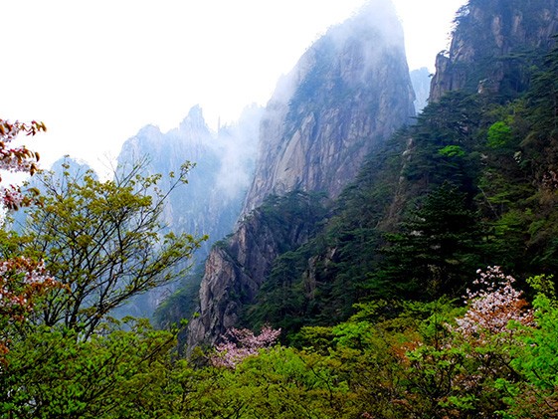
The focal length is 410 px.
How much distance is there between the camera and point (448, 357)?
29.4ft

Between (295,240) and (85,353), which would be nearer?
(85,353)

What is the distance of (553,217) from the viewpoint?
20235 millimetres

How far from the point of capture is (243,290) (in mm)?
51175

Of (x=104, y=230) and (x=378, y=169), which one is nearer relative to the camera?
(x=104, y=230)

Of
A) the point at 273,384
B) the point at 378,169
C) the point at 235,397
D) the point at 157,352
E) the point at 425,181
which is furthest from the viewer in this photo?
the point at 378,169

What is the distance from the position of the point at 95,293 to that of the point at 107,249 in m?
1.08

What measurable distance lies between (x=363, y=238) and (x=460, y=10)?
153 ft

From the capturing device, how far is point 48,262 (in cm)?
776

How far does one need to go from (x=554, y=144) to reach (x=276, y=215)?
35.4m

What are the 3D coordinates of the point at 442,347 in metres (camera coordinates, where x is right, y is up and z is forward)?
(3.49, -2.96, 8.87)

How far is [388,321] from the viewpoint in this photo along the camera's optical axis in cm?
1495

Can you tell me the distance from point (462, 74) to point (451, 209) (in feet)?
142

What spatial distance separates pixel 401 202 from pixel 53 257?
1244 inches

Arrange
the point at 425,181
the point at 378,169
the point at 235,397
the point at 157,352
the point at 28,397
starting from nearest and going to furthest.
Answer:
1. the point at 28,397
2. the point at 157,352
3. the point at 235,397
4. the point at 425,181
5. the point at 378,169

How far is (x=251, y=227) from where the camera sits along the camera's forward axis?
5586cm

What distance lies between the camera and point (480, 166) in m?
33.3

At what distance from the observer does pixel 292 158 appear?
7948cm

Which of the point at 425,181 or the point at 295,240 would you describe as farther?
the point at 295,240

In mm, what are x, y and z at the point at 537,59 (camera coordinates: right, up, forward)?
(28843, 16745, 47024)

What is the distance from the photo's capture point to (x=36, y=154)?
4.31 metres

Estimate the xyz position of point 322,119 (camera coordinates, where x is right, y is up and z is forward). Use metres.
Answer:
(8.34, 17.12, 79.48)

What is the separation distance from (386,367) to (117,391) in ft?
21.4
